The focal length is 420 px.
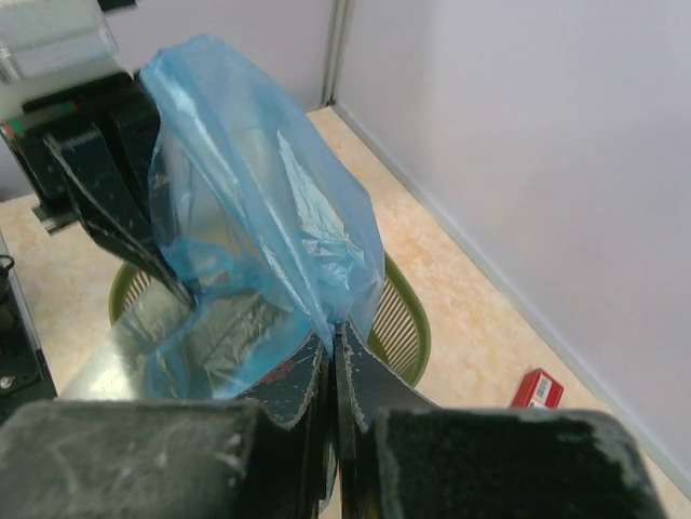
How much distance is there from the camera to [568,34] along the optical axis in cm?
55.6

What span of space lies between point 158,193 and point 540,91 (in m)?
0.593

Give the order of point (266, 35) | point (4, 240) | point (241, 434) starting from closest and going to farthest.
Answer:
1. point (241, 434)
2. point (4, 240)
3. point (266, 35)

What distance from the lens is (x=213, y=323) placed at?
238 mm

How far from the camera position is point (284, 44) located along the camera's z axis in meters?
0.881

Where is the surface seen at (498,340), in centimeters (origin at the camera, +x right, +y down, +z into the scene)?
(26.8, 13.5, 73.9)

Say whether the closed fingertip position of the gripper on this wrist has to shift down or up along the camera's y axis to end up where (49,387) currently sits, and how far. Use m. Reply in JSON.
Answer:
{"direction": "down", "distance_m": 0.151}

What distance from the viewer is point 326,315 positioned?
12.9 cm

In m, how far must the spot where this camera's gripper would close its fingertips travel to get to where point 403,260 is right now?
0.662

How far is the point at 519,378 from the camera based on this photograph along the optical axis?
0.703 meters

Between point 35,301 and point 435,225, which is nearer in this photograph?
point 35,301

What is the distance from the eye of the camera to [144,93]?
211 mm

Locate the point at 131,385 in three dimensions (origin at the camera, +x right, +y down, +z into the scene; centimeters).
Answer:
(-12.1, 6.9, 23.6)

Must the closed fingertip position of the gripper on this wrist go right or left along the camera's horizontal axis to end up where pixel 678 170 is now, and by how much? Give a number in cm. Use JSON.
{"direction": "right", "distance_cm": 41.3}

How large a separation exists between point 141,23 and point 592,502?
86.2 centimetres

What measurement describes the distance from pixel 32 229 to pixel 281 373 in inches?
31.72

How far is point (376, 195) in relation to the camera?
88.2 cm

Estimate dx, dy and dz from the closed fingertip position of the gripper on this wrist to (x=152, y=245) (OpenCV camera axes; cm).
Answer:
(-10.4, -3.0, 8.7)

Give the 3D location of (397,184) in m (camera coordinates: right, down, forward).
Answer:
(0.113, -0.169, 0.909)

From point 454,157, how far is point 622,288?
0.364 meters

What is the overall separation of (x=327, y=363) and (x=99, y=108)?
0.178 m

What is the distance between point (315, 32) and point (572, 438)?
1.011 m

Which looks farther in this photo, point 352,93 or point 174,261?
point 352,93

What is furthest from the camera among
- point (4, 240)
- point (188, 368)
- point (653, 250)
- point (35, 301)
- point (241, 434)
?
point (4, 240)

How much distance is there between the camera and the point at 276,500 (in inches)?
1.53

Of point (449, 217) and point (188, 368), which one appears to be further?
point (449, 217)

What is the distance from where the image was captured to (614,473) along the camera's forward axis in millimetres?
30
